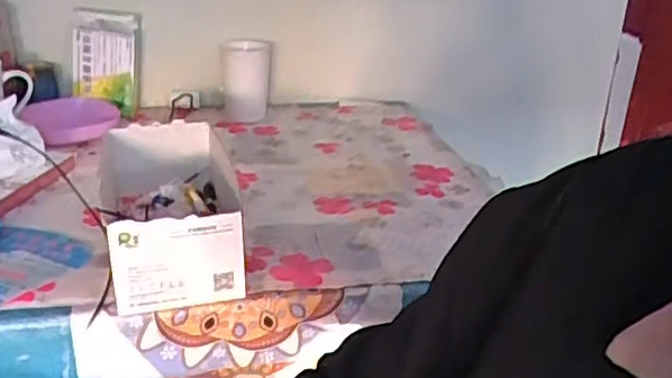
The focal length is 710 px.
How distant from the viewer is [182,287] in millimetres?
662

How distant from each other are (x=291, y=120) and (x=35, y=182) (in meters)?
0.438

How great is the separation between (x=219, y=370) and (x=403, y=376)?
0.450 m

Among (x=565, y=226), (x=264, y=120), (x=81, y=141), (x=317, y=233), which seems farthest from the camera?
(x=264, y=120)

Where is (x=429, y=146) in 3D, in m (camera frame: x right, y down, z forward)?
(0.143, -0.064, 1.079)

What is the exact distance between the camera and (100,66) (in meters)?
1.057

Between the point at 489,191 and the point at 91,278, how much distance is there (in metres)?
0.523

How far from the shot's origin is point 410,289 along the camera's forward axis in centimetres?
72.2

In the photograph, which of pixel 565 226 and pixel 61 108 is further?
pixel 61 108

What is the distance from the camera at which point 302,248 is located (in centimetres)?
77.4

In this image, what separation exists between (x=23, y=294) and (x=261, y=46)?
0.629 meters

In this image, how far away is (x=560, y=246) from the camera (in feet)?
0.853

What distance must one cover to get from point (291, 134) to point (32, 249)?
1.491 ft

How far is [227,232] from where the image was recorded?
0.649 meters

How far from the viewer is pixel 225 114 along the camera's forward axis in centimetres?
114.5

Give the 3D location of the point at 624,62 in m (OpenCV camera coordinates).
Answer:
(0.565, -0.248, 1.391)

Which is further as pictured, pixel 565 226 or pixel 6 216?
pixel 6 216

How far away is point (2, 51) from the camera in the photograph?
3.422 ft

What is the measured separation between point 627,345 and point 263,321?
0.514 metres

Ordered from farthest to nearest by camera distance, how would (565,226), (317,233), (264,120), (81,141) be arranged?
(264,120)
(81,141)
(317,233)
(565,226)

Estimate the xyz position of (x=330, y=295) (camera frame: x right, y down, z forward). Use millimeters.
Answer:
(-5, 106, 706)

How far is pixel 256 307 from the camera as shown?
2.268 feet
